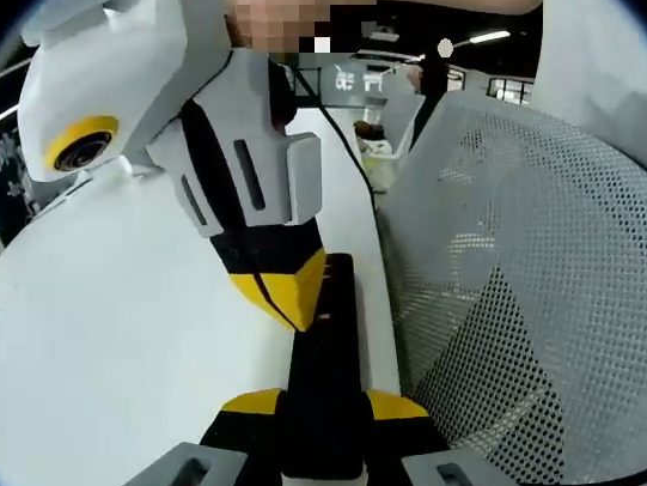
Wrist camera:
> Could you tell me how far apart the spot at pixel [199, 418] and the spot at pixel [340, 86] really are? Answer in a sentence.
A string stretched from the spot at pixel [199, 418] to the spot at pixel [340, 86] would measure 600.8 centimetres.
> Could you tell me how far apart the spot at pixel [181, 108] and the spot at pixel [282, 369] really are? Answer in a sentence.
A string stretched from the spot at pixel [181, 108] to the spot at pixel [282, 369] would measure 13.9 centimetres.
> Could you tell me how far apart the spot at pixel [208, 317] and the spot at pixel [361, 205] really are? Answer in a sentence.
A string stretched from the spot at pixel [208, 317] to the spot at pixel [361, 205] would measure 20.7 centimetres.
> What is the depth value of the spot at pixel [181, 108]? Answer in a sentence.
The z-distance from the camera to the spot at pixel [181, 108] is 7.3 centimetres.
